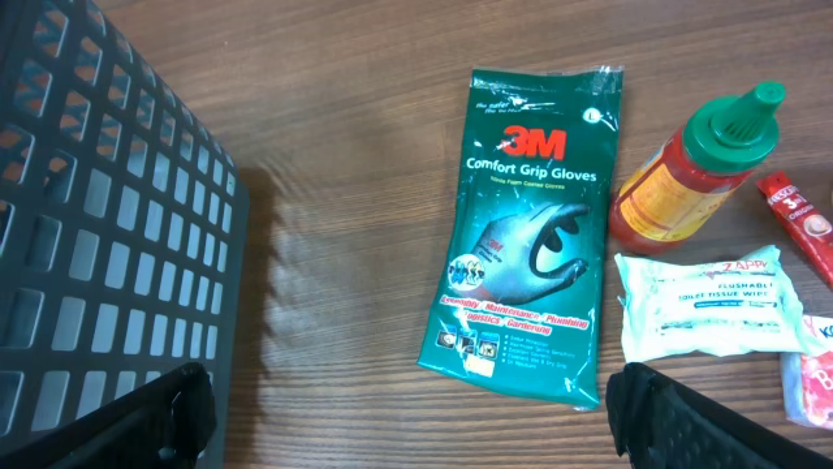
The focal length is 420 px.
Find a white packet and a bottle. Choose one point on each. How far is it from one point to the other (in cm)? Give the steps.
White packet: at (719, 308), depth ≈ 29.6 cm
Bottle: at (669, 197), depth ≈ 26.3 cm
Offset in the image plane ≈ 9.3 cm
Depth offset = 29.6 - 26.3 = 3.3 cm
Straight-line distance = √(offset in the image plane² + depth offset²) = √(9.3² + 3.3²) = 9.9 cm
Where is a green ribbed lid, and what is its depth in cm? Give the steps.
Position in the image: (730, 136)
Opposite edges: (727, 96), (752, 167)
Size in the image = √((752 - 727)² + (167 - 96)²) = 75 px
Real size ≈ 3.9 cm
Distance from the camera = focal length · real size / size in the image = 420 · 3.9 / 75 = 21.8 cm
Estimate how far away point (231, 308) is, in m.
0.383
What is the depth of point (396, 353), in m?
0.362
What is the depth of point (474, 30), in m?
0.455
